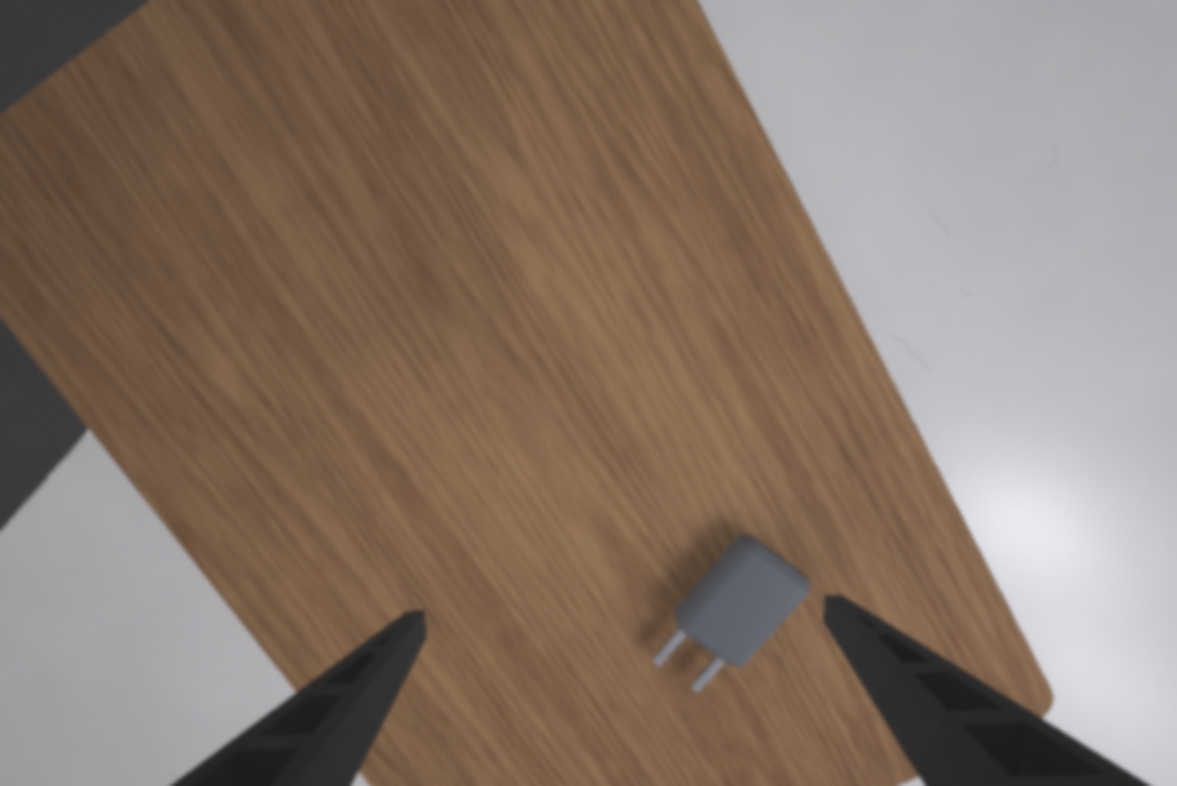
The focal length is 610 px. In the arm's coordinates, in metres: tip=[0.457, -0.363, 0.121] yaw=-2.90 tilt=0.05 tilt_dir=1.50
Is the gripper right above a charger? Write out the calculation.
Charger: pixel (737, 606)
Where the gripper would land: (622, 506)
Offset right in the picture ≈ 0.041 m
Offset up in the picture ≈ -0.036 m
Picture right, in the arm's axes = (cos(yaw), sin(yaw)) = (cos(-2.90), sin(-2.90)) = (-0.971, -0.239)
Picture up, in the arm's axes = (-sin(yaw), cos(yaw)) = (0.239, -0.971)
Move = offset right × picture right + offset up × picture up = 0.041 × (-0.971, -0.239) + (-0.036) × (0.239, -0.971) = (-0.048, 0.025) m
Goal = tip + move = (0.457, -0.363) + (-0.048, 0.025) = (0.409, -0.338) m
Distance to move = √((-0.048)² + 0.025²) = 0.054 m
Lined up (within 0.02 m)? 0.054 ≥ 0.02, so no
